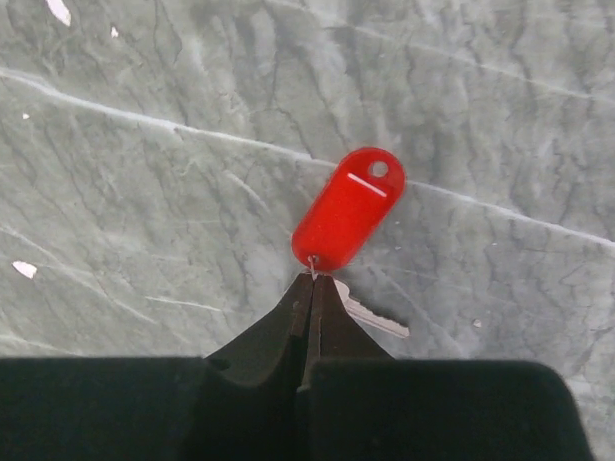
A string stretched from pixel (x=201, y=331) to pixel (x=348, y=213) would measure 9 centimetres.
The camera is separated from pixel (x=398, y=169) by 13 centimetres.
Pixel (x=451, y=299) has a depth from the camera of 16 centimetres.
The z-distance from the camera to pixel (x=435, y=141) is 13 centimetres.
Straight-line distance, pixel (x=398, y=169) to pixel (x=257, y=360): 8 centimetres.
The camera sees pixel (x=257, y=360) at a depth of 8 centimetres.
